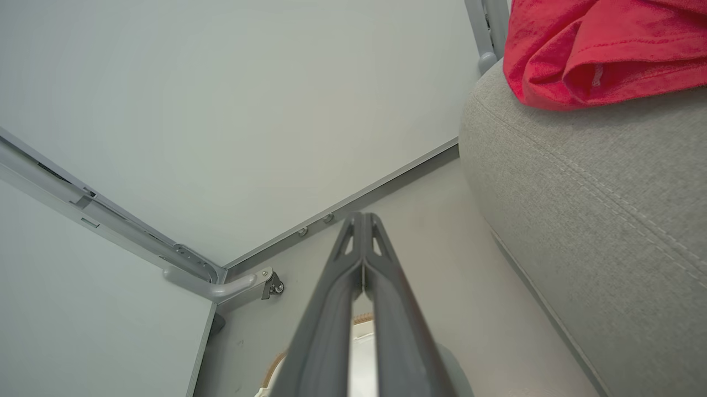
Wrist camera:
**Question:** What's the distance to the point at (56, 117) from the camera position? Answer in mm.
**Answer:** 549 millimeters

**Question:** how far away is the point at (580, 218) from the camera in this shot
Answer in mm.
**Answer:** 201 millimeters

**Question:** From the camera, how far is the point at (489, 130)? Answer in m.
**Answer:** 0.309 meters

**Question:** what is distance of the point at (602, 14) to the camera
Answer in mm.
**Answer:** 174 millimeters

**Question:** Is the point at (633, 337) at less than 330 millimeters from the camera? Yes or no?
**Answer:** Yes

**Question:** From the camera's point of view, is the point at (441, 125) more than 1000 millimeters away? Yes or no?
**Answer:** No

